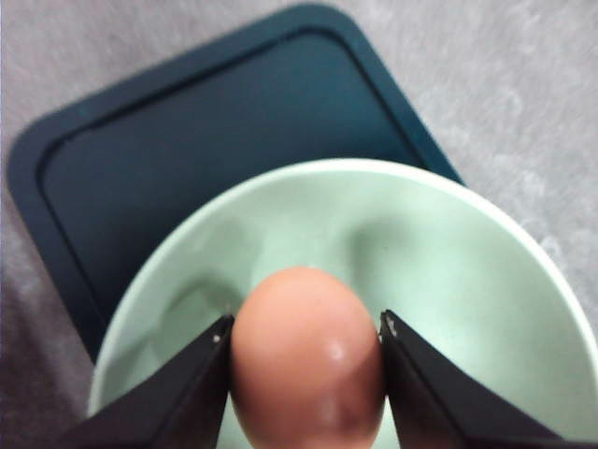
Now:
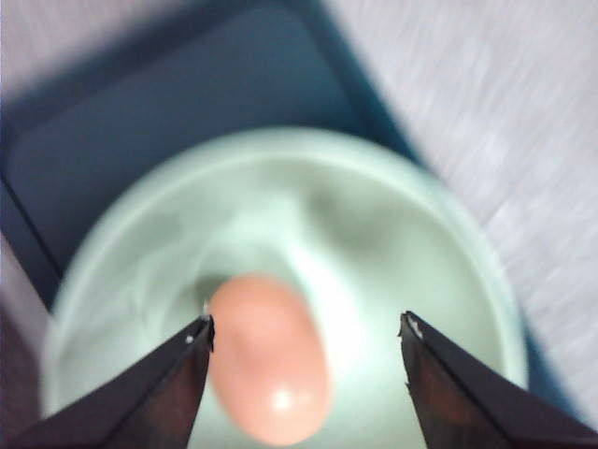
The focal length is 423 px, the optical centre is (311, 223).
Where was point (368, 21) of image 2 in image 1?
[409, 60]
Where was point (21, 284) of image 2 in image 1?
[51, 301]
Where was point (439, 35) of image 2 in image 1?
[476, 76]
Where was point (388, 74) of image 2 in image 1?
[428, 109]
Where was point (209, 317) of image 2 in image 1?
on the gripper
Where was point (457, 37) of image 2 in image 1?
[493, 79]
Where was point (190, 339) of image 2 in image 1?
on the gripper
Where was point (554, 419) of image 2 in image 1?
on the gripper
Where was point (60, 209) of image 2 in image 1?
[100, 224]
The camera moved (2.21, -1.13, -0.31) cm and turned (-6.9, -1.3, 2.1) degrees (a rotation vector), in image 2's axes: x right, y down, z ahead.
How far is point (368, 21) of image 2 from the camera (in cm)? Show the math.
Match in image 1: (409, 60)
Lens distortion: small
Without the rotation = (409, 60) rotated by (6.9, 1.3, -2.1) degrees = (418, -7)
Shift in x = 418 - 368 = 50 px
Pixels from centre = 418 - 311 = 107 px
Depth = (focal length * move right - pixels from centre * move ahead) / shift = (423 * 2.21 - 107 * (-0.31)) / 50 = (934.83 - (-33.17)) / 50 = 968 / 50 = 19.4 cm
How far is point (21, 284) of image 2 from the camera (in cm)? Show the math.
Match in image 1: (51, 301)
Lens distortion: small
Without the rotation = (51, 301) rotated by (6.9, 1.3, -2.1) degrees = (70, 258)
Shift in x = 70 - 21 = 49 px
Pixels from centre = 70 - 311 = -241 px
Depth = (focal length * move right - pixels from centre * move ahead) / shift = (423 * 2.21 - (-241) * (-0.31)) / 49 = (934.83 - 74.71) / 49 = 860.12 / 49 = 17.6 cm
